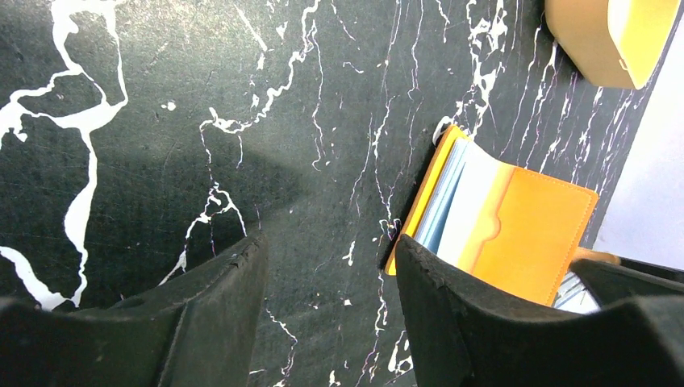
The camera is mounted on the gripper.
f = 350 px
is the spot at 93,106 more distant from the lens than the spot at 465,227
Write 1 for yes and 0 for no.
Answer:
0
Distance from camera to the spot at 299,108 minus distance to the spot at 198,97: what is it? Answer in a sentence.
Answer:
The depth of the spot at 299,108 exceeds that of the spot at 198,97 by 2.8 cm.
The spot at 81,85 is how far from the camera? Answer in a sentence.
Answer:
The range from the camera to the spot at 81,85 is 10.3 cm.
Guess how far the spot at 180,163 is from the lens. Answer in a sentence.
Answer:
The camera depth at the spot at 180,163 is 12.8 cm.
What's the range from the camera to the spot at 204,240? Answer in a sentence.
Answer:
The spot at 204,240 appears at a camera distance of 14.3 cm.
Not the pixel distance, the real one: how far is the spot at 465,227 from the spot at 204,240? Answer in a sentence.
Answer:
The real-world distance between the spot at 465,227 and the spot at 204,240 is approximately 18.6 cm.
What is the true 3D distance from the spot at 180,163 to the spot at 299,108? Answer in a sentence.
Answer:
In the real scene, the spot at 180,163 and the spot at 299,108 are separated by 5.5 cm, point to point.
